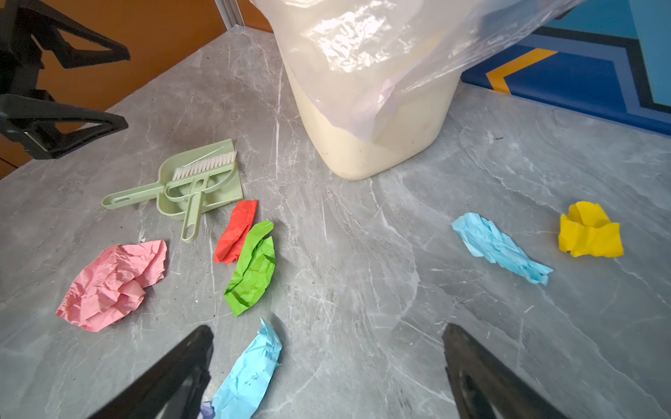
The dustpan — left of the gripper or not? yes
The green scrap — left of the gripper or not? yes
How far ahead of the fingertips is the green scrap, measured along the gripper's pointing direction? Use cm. around 14.1 cm
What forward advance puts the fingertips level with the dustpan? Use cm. around 25.3 cm
